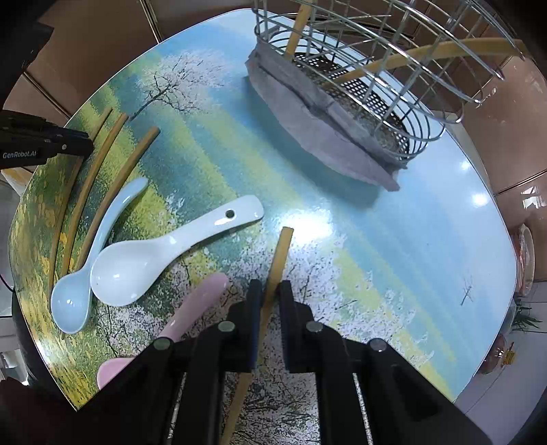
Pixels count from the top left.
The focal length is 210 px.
The depth of the surface at (428, 310) is 12.4 centimeters.
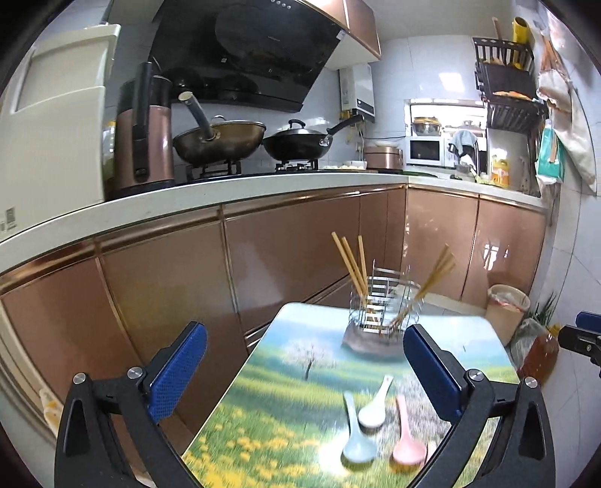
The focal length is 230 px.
The depth of the surface at (385, 93) is 156.4 centimeters.
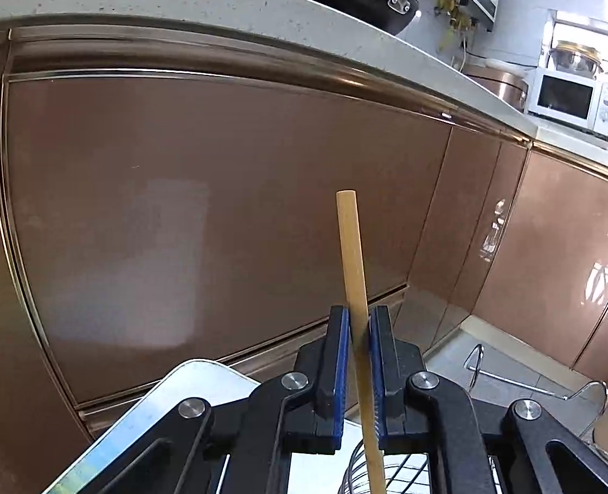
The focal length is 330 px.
The depth of the surface at (349, 212) is 12.1 centimeters.
